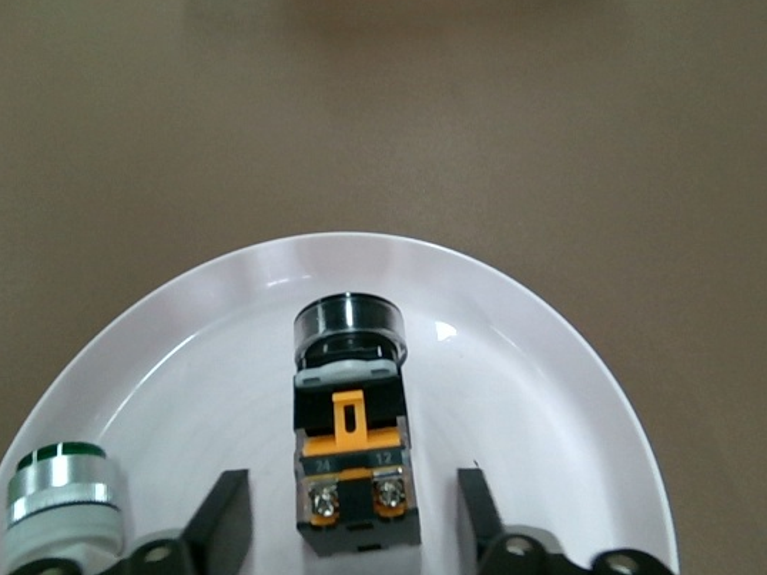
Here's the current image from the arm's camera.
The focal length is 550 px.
If I wanted my jaws lined up with the plate seen at [180, 390], how far would I slide sideways (centimetres)? left 5.9
Along the approach direction, how far is the plate seen at [180, 390] past the fingertips (centimetres)? 2.6
